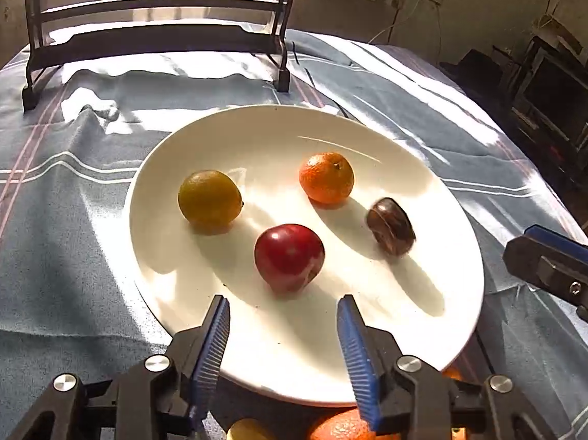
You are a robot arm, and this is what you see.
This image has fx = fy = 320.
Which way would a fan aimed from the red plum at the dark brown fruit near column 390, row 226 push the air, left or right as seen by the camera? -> right
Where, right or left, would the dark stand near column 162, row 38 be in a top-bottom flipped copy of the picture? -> left
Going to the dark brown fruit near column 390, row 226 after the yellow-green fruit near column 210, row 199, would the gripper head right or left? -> right
